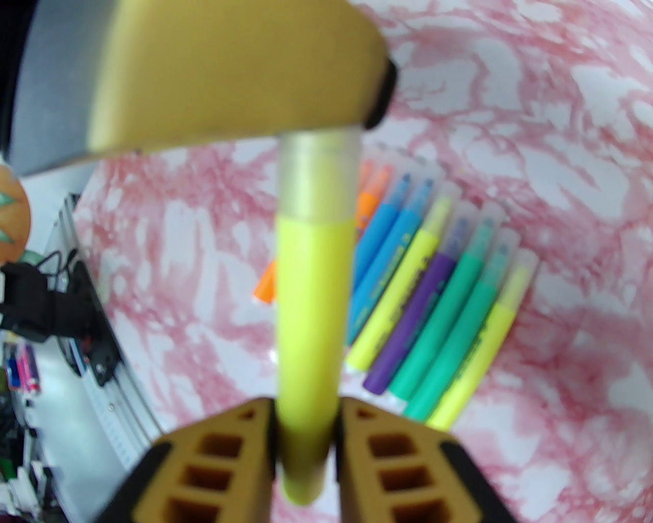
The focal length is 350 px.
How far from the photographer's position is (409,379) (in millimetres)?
177

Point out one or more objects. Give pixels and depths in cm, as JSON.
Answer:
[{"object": "yellow marker", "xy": [310, 306], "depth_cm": 6.1}]

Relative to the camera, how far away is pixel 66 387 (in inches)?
15.97

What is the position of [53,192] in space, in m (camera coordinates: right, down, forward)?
(-0.504, -0.109, 0.525)

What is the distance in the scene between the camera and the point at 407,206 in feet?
0.676

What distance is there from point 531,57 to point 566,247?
6.04 inches

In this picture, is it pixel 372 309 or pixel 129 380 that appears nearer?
pixel 372 309

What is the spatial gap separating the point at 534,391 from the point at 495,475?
0.058m

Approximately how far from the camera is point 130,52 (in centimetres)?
3.0

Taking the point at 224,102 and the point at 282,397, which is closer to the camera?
the point at 224,102

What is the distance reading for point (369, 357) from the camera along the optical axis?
0.193m

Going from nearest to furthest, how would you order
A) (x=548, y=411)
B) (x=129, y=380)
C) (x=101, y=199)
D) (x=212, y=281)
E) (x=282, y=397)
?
(x=282, y=397) < (x=548, y=411) < (x=212, y=281) < (x=129, y=380) < (x=101, y=199)

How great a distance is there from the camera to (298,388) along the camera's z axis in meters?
0.067

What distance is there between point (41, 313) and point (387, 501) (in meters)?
0.401

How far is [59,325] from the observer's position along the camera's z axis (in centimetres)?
32.7

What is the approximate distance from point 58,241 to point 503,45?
726 millimetres

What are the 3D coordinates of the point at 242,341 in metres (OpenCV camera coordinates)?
(-0.050, 0.073, 0.256)

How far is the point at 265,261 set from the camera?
0.263m
